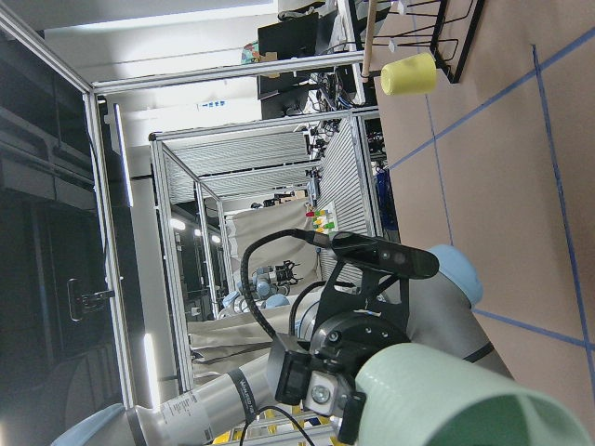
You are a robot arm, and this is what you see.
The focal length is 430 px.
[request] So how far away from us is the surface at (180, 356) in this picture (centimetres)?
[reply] The depth is 177.8 cm.
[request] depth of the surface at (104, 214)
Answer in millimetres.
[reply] The depth is 1325 mm.
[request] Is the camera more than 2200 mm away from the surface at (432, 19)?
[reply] no
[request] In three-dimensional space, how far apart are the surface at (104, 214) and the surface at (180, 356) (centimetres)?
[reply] Approximately 74.5 cm.
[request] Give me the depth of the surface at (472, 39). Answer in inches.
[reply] Its depth is about 30.7 in.
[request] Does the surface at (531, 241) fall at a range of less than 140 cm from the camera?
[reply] yes
